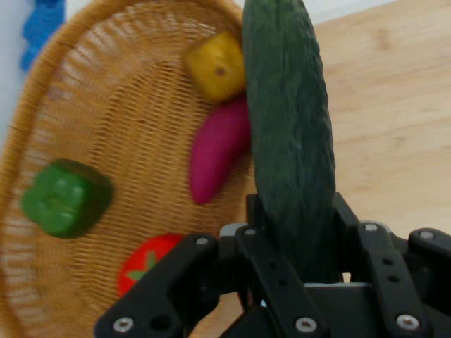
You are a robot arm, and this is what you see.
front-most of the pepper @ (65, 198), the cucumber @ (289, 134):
cucumber
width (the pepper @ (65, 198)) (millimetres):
73
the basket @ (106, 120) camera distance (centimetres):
47.1
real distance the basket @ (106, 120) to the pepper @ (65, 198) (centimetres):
11.9
